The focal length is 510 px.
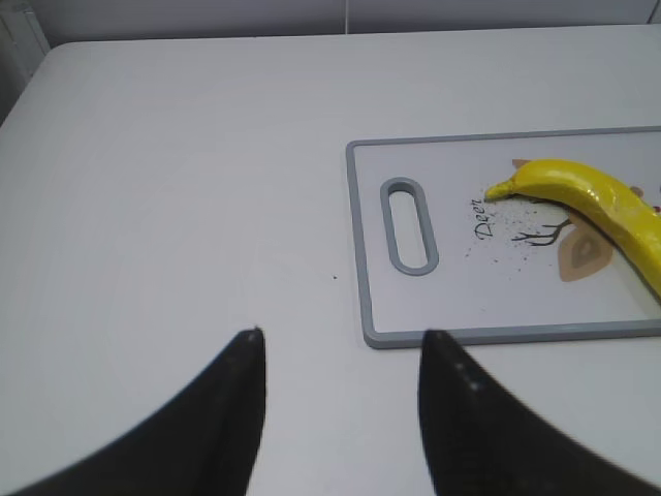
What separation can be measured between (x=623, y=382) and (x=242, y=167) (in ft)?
1.231

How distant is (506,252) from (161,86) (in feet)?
1.457

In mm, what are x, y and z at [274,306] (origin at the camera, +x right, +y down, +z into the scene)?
(-48, 58, 405)

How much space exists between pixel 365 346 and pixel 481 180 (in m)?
0.208

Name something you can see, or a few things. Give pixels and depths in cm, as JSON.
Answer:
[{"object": "board", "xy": [360, 249], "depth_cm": 43.7}, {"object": "slot handle", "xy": [410, 228], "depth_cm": 45.1}]

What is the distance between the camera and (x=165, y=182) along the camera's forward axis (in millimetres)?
505

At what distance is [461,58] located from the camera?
631 millimetres

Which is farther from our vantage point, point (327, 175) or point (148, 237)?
point (327, 175)

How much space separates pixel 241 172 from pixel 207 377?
43.2cm

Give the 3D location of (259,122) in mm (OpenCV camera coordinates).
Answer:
(-82, -123, 562)

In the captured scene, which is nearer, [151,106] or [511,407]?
[511,407]

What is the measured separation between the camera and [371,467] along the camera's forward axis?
12.79 inches

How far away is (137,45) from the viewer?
68.0cm

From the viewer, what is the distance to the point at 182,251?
17.55 inches

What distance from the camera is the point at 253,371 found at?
0.103 metres

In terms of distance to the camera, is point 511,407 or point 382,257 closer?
point 511,407

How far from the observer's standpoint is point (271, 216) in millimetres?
470

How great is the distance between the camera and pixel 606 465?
6.9 cm
